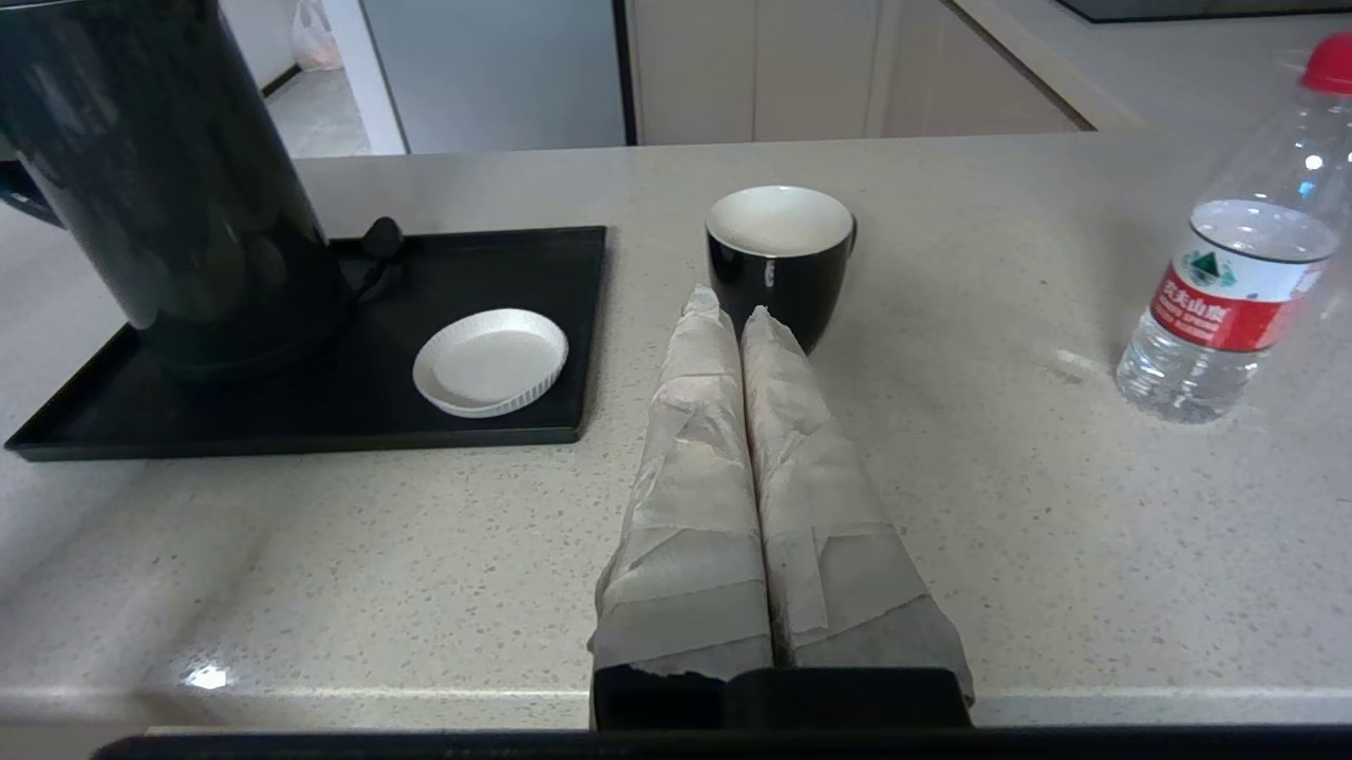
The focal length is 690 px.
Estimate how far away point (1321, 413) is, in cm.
40.8
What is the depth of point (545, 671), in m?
0.31
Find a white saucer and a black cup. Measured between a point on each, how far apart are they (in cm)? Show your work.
White saucer: at (490, 362), depth ~ 46.6 cm
Black cup: at (782, 228), depth ~ 45.1 cm
Difference in the image plane ~ 21.5 cm
Depth difference = 46.6 - 45.1 = 1.5 cm
Total distance = sqrt(difference in the image plane**2 + depth difference**2) = sqrt(21.5**2 + 1.5**2) = 21.6 cm
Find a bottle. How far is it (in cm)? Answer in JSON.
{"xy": [1260, 244], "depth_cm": 33.2}
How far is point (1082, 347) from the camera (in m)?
0.46
